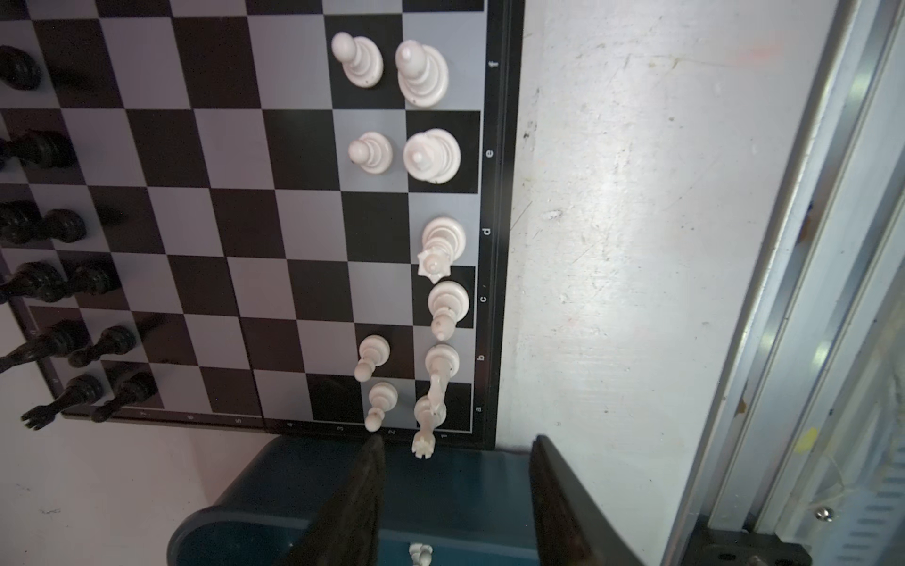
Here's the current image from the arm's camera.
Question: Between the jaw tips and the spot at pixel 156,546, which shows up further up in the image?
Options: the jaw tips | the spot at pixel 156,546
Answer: the jaw tips

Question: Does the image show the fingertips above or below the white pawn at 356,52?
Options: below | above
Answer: below

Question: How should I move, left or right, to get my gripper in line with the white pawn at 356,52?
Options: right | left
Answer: left

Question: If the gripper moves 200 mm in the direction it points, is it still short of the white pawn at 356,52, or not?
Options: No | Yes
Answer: No

